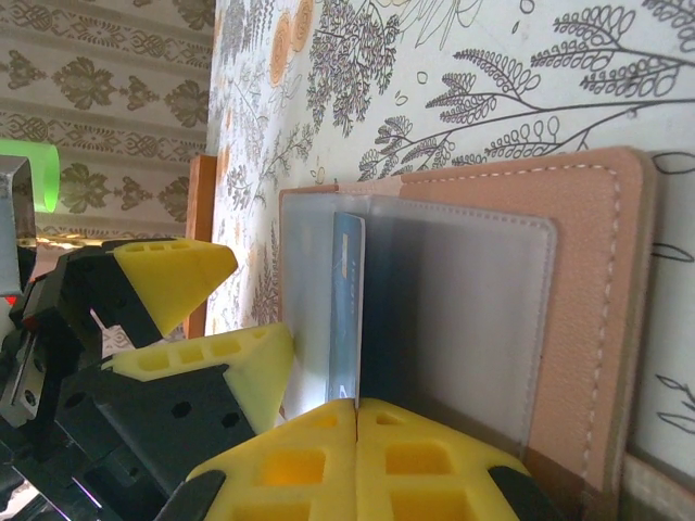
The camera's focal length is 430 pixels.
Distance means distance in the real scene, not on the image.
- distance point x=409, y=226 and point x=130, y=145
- 0.620m
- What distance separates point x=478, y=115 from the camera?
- 0.092m
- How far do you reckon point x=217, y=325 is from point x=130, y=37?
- 0.457m
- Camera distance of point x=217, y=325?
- 0.405m
